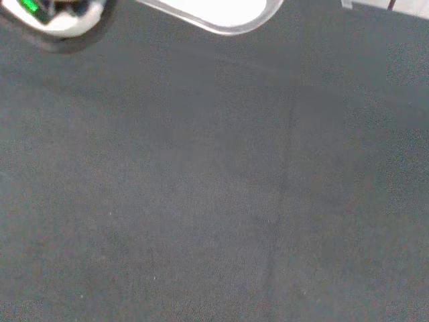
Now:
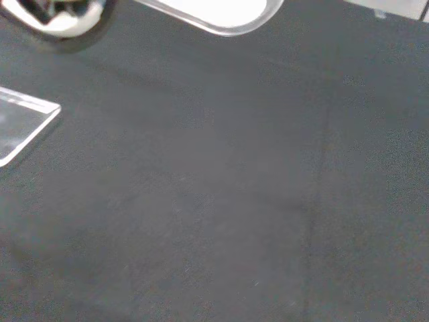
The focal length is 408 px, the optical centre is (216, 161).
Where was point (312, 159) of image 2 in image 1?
[269, 181]
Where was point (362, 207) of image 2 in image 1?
[331, 238]
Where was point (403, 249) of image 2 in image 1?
[381, 290]
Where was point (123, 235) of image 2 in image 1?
[21, 306]
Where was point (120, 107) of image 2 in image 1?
[33, 130]
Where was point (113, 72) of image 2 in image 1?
[30, 87]
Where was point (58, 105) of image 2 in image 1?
out of view
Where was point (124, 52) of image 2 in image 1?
[46, 63]
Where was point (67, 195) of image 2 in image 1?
out of view
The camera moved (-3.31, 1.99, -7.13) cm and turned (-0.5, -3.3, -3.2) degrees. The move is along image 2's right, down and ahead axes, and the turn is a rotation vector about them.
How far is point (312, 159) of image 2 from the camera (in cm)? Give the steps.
Match in image 1: (269, 181)
Lens distortion: small
Corrected for the turn = (269, 181) rotated by (0.5, 3.3, 3.2) degrees = (292, 181)
Shift in y = 181 - 159 = 22 px
Pixels from centre = 181 - 161 = 20 px
Depth = (focal length * move down - pixels from centre * move ahead) / shift = (408 * 1.99 - 20 * (-7.13)) / 22 = (811.92 - (-142.6)) / 22 = 954.52 / 22 = 43.4 cm
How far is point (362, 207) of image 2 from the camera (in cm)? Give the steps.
Match in image 1: (331, 238)
Lens distortion: small
Corrected for the turn = (331, 238) rotated by (0.5, 3.3, 3.2) degrees = (352, 243)
Shift in y = 243 - 207 = 36 px
Pixels from centre = 243 - 161 = 82 px
Depth = (focal length * move down - pixels from centre * move ahead) / shift = (408 * 1.99 - 82 * (-7.13)) / 36 = (811.92 - (-584.66)) / 36 = 1396.58 / 36 = 38.8 cm
